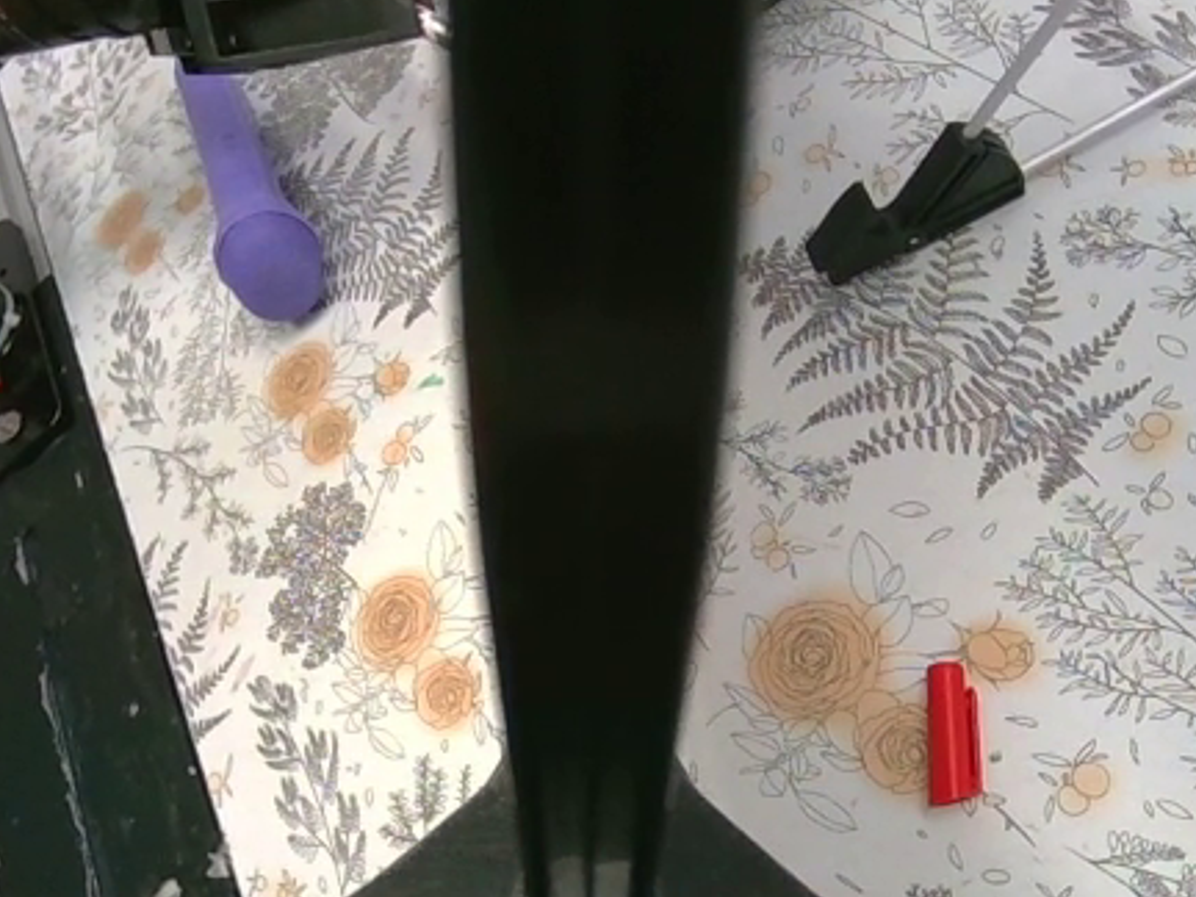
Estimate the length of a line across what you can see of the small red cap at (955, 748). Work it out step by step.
Actual size: about 4.1 cm
Edges: (955, 663), (955, 801)
Size in pixels = 801 - 663 = 138 px
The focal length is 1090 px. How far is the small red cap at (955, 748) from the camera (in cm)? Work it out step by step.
Distance from the camera = focal length * actual size / size in pixels = 1090 * 4.1 / 138 = 32.4 cm
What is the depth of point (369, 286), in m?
0.506
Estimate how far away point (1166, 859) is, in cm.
28.6
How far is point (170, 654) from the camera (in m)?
0.485
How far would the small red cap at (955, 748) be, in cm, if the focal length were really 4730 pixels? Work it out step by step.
Distance from the camera = focal length * actual size / size in pixels = 4730 * 4.1 / 138 = 140.5 cm
